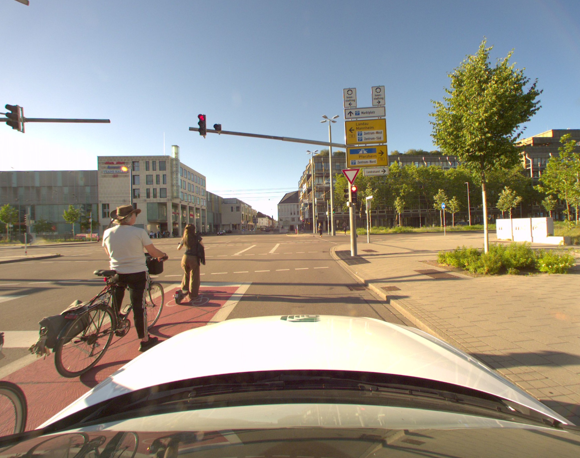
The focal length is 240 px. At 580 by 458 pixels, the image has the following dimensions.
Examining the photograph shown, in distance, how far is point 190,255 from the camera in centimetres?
520

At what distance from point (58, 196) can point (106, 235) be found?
80.9m

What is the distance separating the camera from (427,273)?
21.5 ft

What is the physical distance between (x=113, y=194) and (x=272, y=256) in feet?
220

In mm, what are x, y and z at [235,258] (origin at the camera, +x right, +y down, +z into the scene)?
(-2562, 1385, 11498)

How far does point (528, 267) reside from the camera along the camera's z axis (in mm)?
6329

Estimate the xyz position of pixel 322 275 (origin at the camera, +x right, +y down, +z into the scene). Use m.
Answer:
(1.01, 1.39, 7.27)

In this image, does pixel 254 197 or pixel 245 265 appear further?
pixel 254 197

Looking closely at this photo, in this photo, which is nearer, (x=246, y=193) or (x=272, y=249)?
(x=272, y=249)

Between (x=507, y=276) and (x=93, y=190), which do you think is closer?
(x=507, y=276)

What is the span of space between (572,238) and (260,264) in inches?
683

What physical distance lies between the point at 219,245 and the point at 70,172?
66.3 m

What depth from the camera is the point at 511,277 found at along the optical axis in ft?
18.0

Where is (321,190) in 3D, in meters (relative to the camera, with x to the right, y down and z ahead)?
(8.86, -10.59, 66.49)

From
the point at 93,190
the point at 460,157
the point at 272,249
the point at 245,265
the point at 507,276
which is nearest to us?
the point at 507,276

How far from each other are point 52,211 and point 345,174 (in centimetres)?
7927

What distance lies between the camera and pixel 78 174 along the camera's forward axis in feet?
202

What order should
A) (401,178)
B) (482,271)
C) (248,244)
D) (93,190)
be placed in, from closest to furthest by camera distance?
1. (482,271)
2. (248,244)
3. (401,178)
4. (93,190)

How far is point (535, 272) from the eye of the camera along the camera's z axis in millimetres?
5771

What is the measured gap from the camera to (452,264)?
710 cm

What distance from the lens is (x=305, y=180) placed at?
69.4 meters

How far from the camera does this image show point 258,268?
8.65 m

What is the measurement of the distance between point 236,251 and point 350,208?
2227 inches
